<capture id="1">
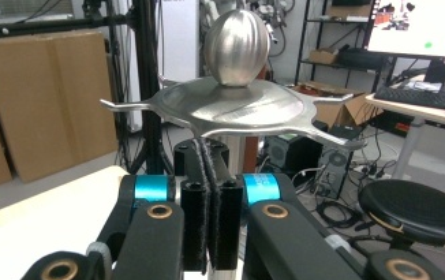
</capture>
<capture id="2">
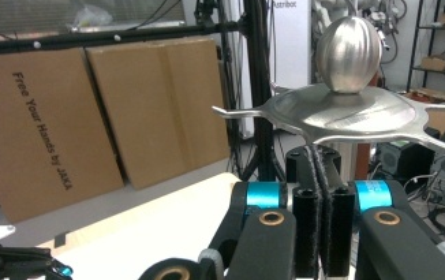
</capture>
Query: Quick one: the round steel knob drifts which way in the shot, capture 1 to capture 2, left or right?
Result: right
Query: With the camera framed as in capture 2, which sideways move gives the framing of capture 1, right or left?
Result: right
